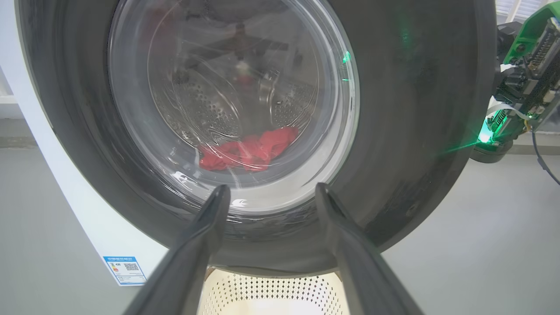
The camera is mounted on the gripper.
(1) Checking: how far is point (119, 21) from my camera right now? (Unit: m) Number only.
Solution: 0.246
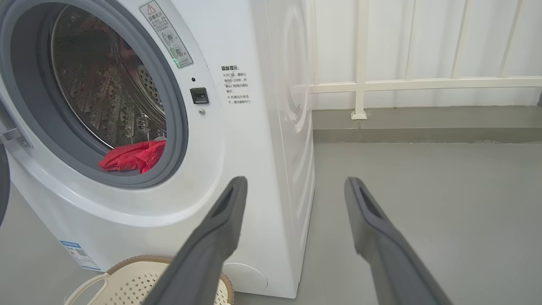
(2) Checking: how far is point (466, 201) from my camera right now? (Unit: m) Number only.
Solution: 0.661
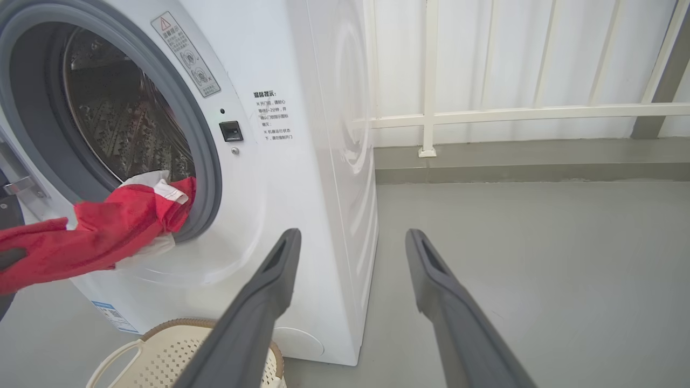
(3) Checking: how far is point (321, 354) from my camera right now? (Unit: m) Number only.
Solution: 0.459
